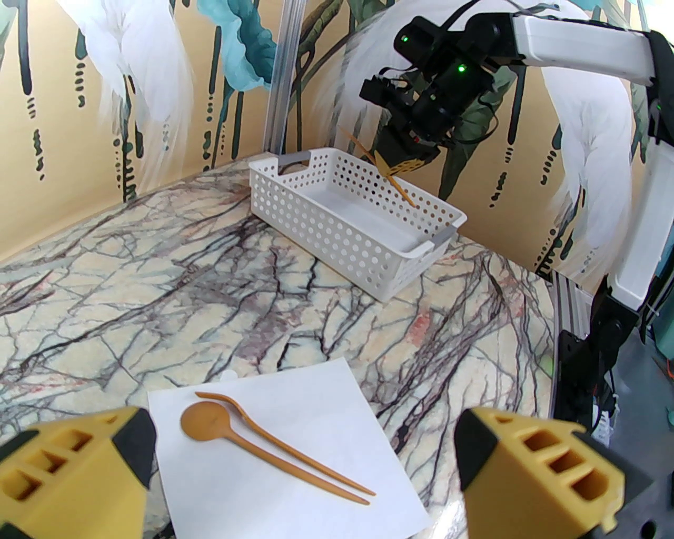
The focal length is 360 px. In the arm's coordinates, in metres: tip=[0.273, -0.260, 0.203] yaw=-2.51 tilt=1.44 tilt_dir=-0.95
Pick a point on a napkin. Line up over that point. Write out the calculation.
Napkin: at (294, 516)
Going straight down, the gripper lands at: (264, 530)
Gap right in the image ≈ 0.023 m
Gap up in the image ≈ 0.014 m
Image right, in the arm's axes = (cos(yaw), sin(yaw)) = (cos(-2.51), sin(-2.51)) = (-0.807, -0.590)
Image up, in the arm's axes = (-sin(yaw), cos(yaw)) = (0.590, -0.807)
Move = gap right · image right + gap up · image up = 0.023 · (-0.807, -0.590) + 0.014 · (0.590, -0.807) = (-0.010, -0.025) m
Target = tip + move = (0.273, -0.260) + (-0.010, -0.025) = (0.263, -0.285) m
Length of the move = √((-0.010)² + (-0.025)²) = 0.027 m
Already lined up (within 0.02 m)? 0.027 ≥ 0.02, so no
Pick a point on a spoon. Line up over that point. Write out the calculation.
Spoon: at (206, 419)
Going straight down, the gripper lands at: (264, 530)
Gap right in the image ≈ -0.051 m
Gap up in the image ≈ 0.094 m
Image right, in the arm's axes = (cos(yaw), sin(yaw)) = (cos(-2.51), sin(-2.51)) = (-0.807, -0.590)
Image up, in the arm's axes = (-sin(yaw), cos(yaw)) = (0.590, -0.807)
Move = gap right · image right + gap up · image up = -0.051 · (-0.807, -0.590) + 0.094 · (0.590, -0.807) = (0.097, -0.046) m
Target = tip + move = (0.273, -0.260) + (0.097, -0.046) = (0.370, -0.306) m
Length of the move = √(0.097² + (-0.046)²) = 0.107 m
Already lined up (within 0.02 m)? 0.107 ≥ 0.02, so no
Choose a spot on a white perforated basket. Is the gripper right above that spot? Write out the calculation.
White perforated basket: at (337, 227)
Going straight down, the gripper lands at: (264, 530)
Gap right in the image ≈ 0.074 m
Gap up in the image ≈ 0.330 m
Image right, in the arm's axes = (cos(yaw), sin(yaw)) = (cos(-2.51), sin(-2.51)) = (-0.807, -0.590)
Image up, in the arm's axes = (-sin(yaw), cos(yaw)) = (0.590, -0.807)
Move = gap right · image right + gap up · image up = 0.074 · (-0.807, -0.590) + 0.330 · (0.590, -0.807) = (0.135, -0.310) m
Target = tip + move = (0.273, -0.260) + (0.135, -0.310) = (0.408, -0.570) m
Length of the move = √(0.135² + (-0.310)²) = 0.338 m
Lined up (within 0.02 m)? 0.338 ≥ 0.02, so no
